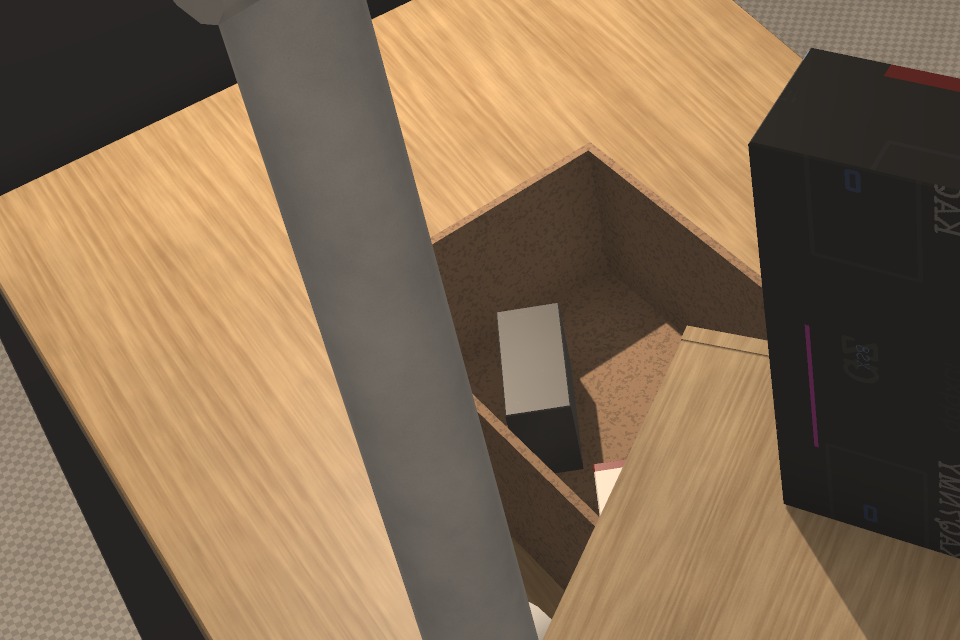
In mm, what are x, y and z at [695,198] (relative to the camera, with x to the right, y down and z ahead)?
(160, -90, 1590)

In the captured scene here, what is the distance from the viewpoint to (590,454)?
1430 millimetres

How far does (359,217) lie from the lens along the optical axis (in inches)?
35.24

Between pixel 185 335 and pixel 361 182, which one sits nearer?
pixel 361 182

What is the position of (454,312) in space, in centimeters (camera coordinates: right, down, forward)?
(-1.8, -0.5, 147.5)

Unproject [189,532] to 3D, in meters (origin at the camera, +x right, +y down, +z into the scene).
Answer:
(-0.196, 0.144, 1.444)

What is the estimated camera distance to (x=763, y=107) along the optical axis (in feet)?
5.41

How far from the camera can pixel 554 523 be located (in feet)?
4.27

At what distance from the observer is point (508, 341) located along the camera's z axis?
4.675 feet

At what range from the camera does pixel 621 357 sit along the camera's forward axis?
148.6 cm

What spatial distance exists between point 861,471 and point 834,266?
4.66 inches

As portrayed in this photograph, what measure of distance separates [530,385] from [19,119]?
536 mm

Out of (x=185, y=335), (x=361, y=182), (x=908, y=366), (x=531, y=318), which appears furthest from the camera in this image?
(x=185, y=335)

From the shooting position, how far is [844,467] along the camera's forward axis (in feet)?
2.92

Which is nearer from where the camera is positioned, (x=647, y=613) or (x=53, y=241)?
(x=647, y=613)

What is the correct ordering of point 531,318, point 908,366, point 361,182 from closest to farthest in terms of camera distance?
1. point 908,366
2. point 361,182
3. point 531,318

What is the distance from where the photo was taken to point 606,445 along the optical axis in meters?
1.43

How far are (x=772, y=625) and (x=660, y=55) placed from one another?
89.2 centimetres

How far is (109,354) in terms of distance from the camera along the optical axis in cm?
157.7

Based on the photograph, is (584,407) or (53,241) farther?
(53,241)

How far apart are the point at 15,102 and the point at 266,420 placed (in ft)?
1.21

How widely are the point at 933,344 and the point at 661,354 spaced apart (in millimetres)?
676

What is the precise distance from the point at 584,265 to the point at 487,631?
483mm
